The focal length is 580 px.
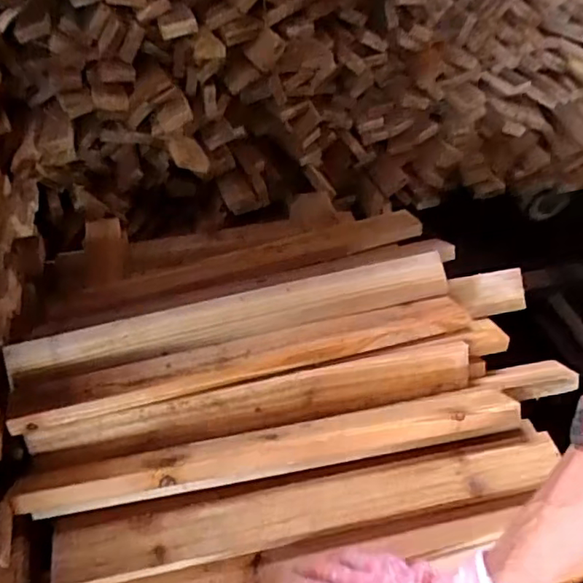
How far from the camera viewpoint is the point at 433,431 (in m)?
0.574

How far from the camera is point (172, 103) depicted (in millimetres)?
950

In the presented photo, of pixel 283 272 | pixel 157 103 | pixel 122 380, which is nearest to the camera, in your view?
pixel 122 380

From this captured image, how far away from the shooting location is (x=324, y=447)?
55.3 cm

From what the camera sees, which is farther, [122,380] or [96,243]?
[96,243]

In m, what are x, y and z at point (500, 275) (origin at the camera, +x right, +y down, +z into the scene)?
(0.260, -0.019, 0.736)

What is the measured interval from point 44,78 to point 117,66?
0.475ft

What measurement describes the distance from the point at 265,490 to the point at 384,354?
19.4 cm

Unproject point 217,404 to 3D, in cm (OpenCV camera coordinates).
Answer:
(-7.6, 11.7, 58.5)

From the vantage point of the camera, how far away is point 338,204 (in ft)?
4.085

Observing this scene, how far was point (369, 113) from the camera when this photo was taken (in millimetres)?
1152

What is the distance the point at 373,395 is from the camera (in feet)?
2.054

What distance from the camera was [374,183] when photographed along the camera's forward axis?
1.215 m

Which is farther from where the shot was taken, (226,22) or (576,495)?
(226,22)

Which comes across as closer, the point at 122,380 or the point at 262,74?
the point at 122,380

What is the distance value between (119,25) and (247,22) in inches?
7.59

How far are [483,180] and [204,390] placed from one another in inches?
35.01

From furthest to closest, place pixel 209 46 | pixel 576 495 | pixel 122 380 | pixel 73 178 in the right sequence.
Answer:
1. pixel 73 178
2. pixel 209 46
3. pixel 122 380
4. pixel 576 495

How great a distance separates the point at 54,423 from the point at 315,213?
56.1 centimetres

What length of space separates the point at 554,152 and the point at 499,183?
128 mm

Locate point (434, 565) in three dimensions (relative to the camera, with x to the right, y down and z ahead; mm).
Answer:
(130, 248, 510)

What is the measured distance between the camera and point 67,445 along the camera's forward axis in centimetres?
56.1

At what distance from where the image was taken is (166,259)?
0.915 m
